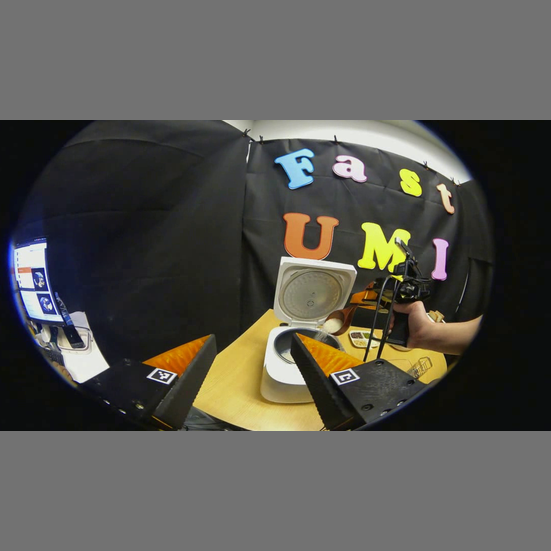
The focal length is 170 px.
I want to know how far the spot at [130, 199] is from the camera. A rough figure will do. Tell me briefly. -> Somewhere near 38 centimetres.
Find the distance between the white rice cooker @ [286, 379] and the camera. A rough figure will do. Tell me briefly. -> About 27 centimetres from the camera.
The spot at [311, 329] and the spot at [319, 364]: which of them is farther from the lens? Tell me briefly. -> The spot at [311, 329] is deeper.
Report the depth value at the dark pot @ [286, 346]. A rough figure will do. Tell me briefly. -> Its depth is about 50 centimetres.
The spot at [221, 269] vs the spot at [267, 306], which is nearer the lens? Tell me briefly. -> The closer one is the spot at [221, 269].
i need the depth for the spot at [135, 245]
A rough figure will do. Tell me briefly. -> Depth: 47 centimetres.
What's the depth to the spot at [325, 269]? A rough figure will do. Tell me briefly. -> That's 45 centimetres.
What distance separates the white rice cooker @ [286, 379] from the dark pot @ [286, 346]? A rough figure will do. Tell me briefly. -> approx 23 centimetres
